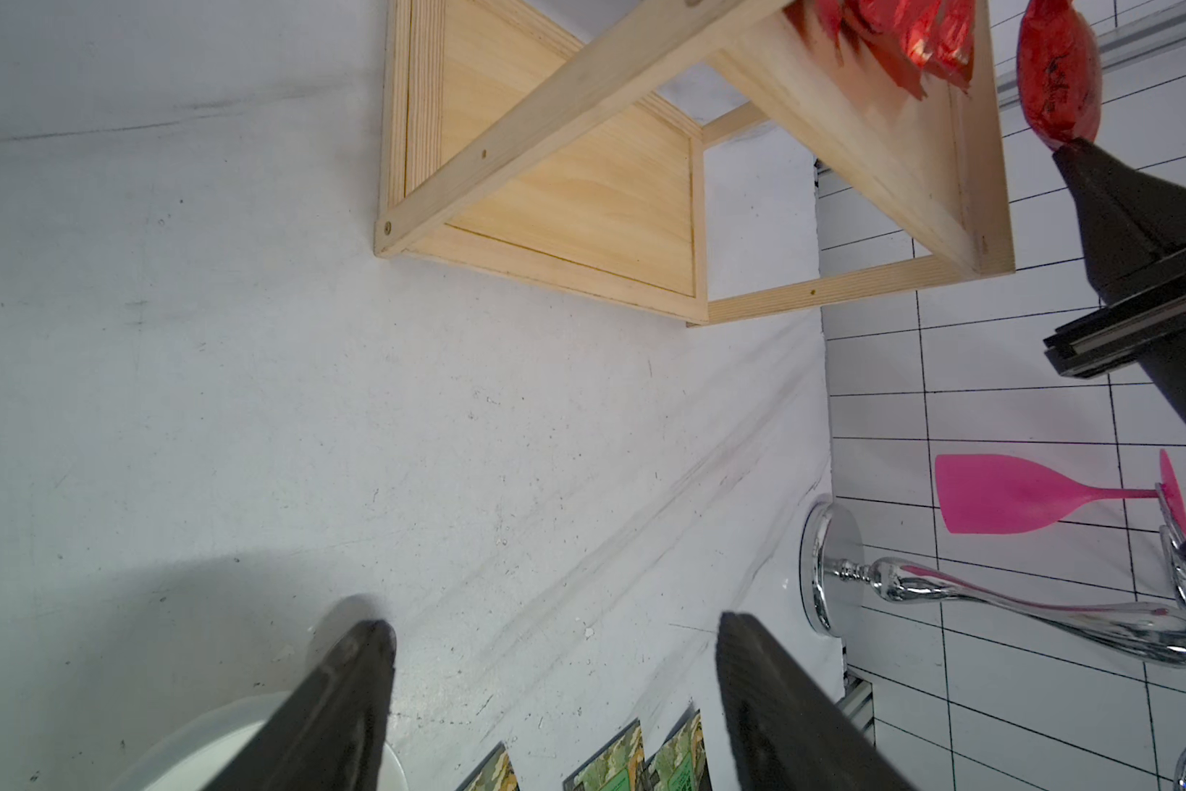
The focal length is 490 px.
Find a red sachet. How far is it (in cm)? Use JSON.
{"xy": [1061, 60], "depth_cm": 22.2}
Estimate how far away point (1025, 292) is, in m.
0.58
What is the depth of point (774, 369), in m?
0.59
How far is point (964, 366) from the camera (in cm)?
61.3
